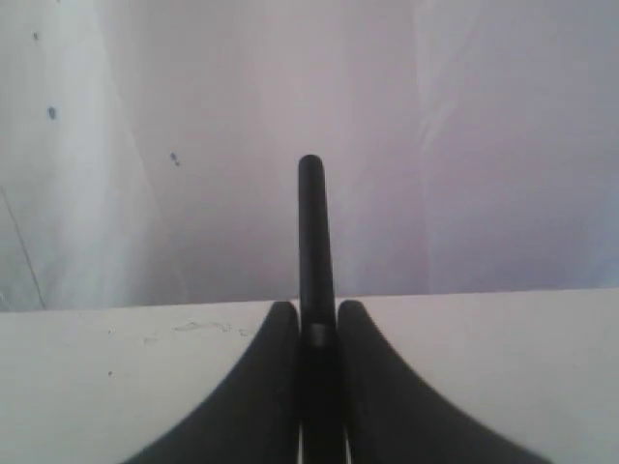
Depth comparison of the spot at 417,432 and the spot at 532,268: the farther is the spot at 532,268.
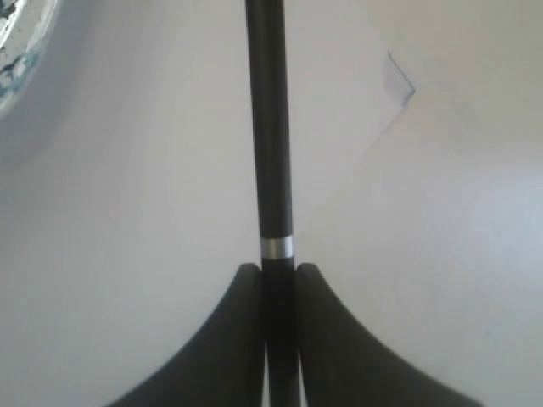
Depth comparison of the spot at 517,247 and the spot at 111,294: the farther is the spot at 517,247.
